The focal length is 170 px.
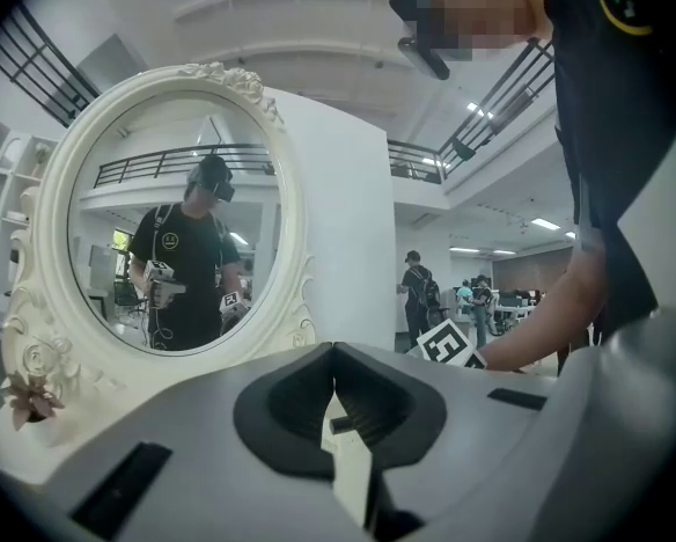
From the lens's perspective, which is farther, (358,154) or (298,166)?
(358,154)

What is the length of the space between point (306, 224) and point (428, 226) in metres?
4.297

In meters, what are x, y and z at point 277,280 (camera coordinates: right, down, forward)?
(-0.148, 0.025, 0.411)

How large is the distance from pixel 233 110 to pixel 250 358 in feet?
1.959

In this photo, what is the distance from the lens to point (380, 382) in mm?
69

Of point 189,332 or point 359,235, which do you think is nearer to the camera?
point 189,332

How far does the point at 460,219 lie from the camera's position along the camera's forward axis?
11.407ft

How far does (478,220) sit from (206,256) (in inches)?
197.05

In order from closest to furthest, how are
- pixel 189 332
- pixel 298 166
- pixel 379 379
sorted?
pixel 379 379, pixel 189 332, pixel 298 166

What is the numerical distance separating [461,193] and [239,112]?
3322 mm

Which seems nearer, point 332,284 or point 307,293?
point 307,293

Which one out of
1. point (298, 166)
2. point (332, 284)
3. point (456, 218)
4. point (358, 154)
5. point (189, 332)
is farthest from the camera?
point (456, 218)

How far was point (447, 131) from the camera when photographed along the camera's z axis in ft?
9.305

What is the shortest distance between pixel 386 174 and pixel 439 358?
92.3 centimetres

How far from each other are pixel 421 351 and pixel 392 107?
565.7 centimetres

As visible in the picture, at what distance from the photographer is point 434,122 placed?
10.297 ft

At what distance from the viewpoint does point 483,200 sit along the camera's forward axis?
2466mm

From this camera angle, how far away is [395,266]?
81.6 cm

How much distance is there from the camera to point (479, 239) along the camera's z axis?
13.158 ft

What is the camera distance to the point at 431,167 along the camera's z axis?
10.081 ft

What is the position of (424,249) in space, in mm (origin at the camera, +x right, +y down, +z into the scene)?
(2040, -489, 3909)

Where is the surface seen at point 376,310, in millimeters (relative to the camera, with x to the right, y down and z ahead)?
(174, 179, 770)

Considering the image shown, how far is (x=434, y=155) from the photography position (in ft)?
9.886
